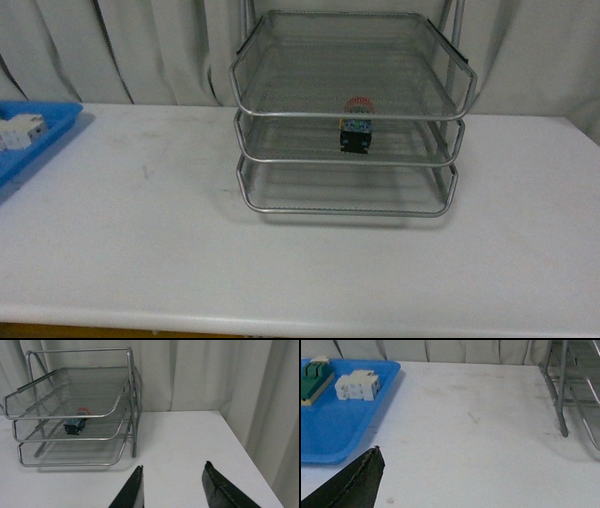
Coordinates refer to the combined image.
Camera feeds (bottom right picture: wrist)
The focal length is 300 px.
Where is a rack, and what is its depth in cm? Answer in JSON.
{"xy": [562, 353], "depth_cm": 53.7}
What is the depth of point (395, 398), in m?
0.613
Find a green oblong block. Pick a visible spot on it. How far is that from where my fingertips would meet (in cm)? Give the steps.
Where the fingertips would meet: pixel (498, 450), depth ≈ 10.2 cm
Green oblong block: pixel (310, 382), depth ≈ 59.4 cm
Ahead = object depth - fingertip depth = 59.4 - 10.2 = 49.2 cm
Right of the fingertips ≈ -33.2 cm
Down from the fingertips ≈ -3.1 cm
Distance = sqrt(ahead^2 + right^2 + down^2) = sqrt(49.2^2 + (-33.2)^2 + (-3.1)^2) = 59.4 cm
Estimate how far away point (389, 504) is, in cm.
39.2
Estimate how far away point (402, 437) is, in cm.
51.2
